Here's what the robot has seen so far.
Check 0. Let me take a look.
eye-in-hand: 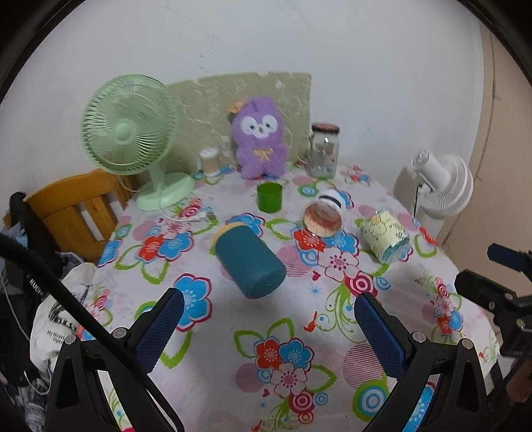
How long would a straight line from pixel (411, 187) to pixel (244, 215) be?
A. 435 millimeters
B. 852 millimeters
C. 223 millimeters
B.

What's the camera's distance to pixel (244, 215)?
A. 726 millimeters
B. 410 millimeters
B.

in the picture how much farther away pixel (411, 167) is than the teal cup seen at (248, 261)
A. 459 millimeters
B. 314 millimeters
A.

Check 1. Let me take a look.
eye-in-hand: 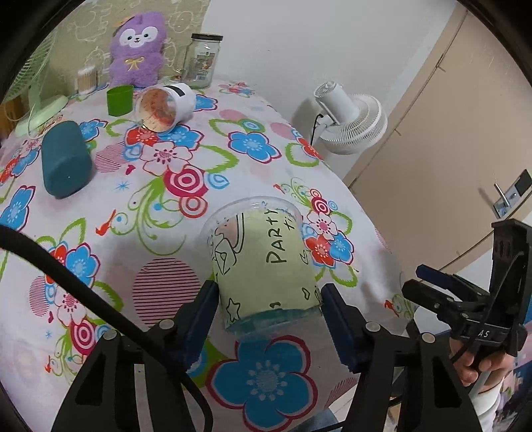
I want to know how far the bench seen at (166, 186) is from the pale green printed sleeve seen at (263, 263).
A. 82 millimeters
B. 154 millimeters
B.

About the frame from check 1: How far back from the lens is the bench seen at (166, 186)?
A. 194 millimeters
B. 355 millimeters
A.

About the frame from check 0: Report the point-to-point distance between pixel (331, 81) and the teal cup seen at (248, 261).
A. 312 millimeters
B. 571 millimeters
B.

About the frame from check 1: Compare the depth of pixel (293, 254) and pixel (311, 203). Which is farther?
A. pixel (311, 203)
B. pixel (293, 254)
A.

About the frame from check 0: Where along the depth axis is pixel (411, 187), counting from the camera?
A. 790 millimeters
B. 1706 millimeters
A.

